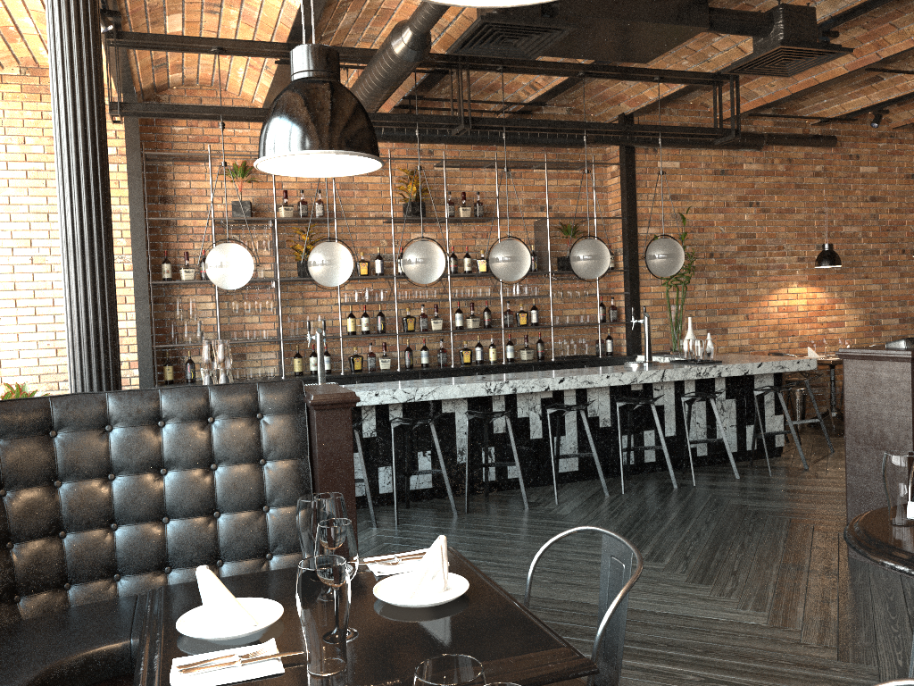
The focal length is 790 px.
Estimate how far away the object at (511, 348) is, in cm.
841.2
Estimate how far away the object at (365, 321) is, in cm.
791.6
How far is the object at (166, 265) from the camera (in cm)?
729.4
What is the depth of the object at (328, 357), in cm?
777.3
